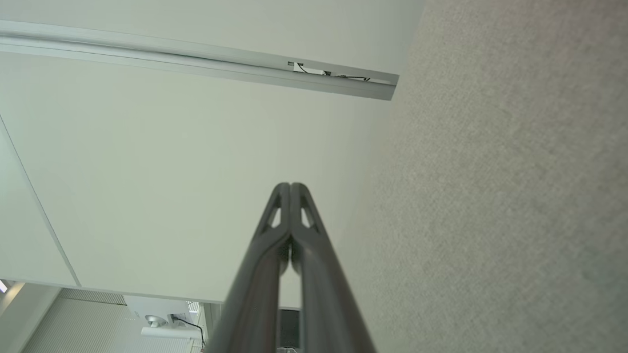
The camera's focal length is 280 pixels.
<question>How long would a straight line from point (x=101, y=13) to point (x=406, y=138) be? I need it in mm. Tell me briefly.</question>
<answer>Between point (x=101, y=13) and point (x=406, y=138), the distance is 666 mm.</answer>
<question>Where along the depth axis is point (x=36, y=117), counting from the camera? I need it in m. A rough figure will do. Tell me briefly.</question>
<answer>The depth of point (x=36, y=117) is 0.67 m.</answer>
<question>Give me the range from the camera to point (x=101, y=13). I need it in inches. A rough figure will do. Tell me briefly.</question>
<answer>The range from the camera to point (x=101, y=13) is 21 in.</answer>
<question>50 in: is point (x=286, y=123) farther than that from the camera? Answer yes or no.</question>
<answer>No.</answer>
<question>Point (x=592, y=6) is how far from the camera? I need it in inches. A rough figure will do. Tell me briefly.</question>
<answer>The estimated depth of point (x=592, y=6) from the camera is 5 in.</answer>
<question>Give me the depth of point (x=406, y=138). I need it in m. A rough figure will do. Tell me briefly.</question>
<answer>Point (x=406, y=138) appears at a camera distance of 0.31 m.</answer>
